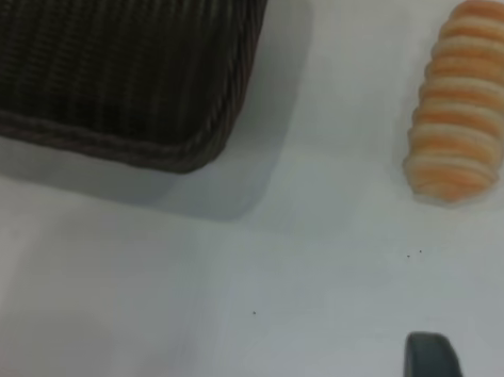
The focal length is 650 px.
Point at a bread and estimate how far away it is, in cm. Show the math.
Pixel: (465, 117)
Opposite edges: (442, 202), (492, 1)
Apparent span = √((492 - 442)² + (202 - 1)²) = 207 px
Real span ≈ 14.3 cm
Depth = focal length · real span / apparent span = 650 · 14.3 / 207 = 44.9 cm
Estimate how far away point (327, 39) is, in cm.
50.5
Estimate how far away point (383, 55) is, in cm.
49.4
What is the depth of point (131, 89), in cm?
49.0
